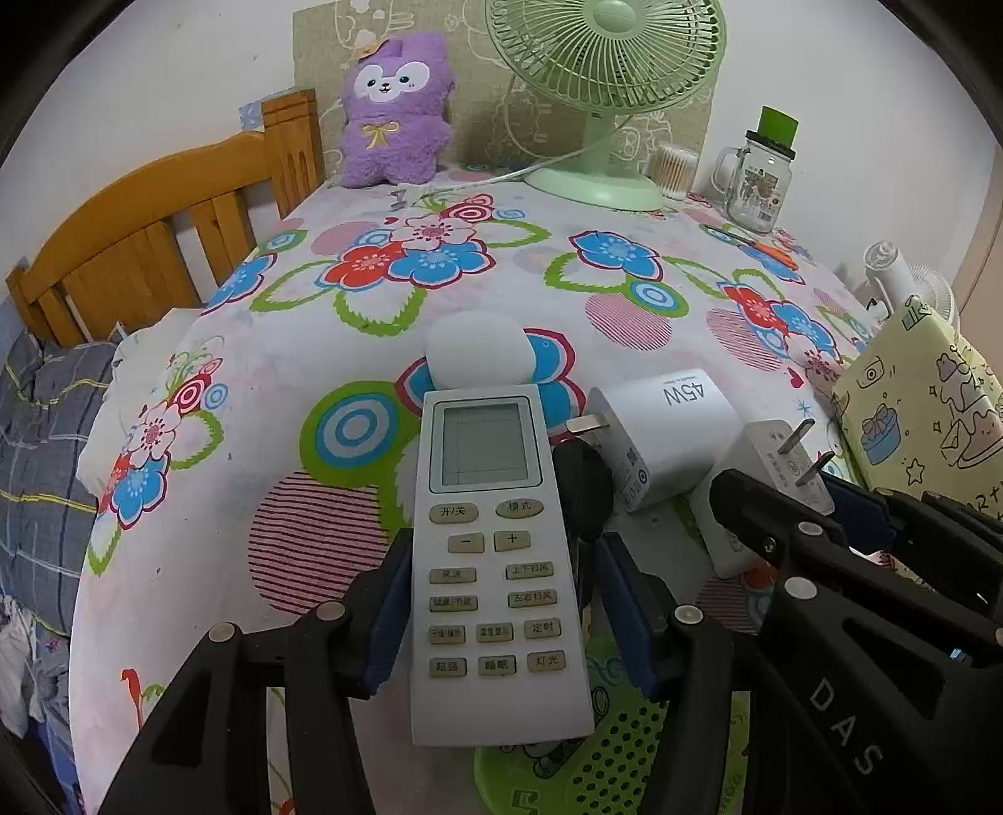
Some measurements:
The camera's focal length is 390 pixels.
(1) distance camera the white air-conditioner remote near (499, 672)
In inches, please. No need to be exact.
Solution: 3 inches.
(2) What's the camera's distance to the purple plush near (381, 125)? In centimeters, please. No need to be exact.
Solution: 30 centimeters.
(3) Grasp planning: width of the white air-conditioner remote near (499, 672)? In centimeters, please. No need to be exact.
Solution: 4 centimeters.
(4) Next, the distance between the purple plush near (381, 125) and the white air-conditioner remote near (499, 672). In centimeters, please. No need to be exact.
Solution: 47 centimeters.
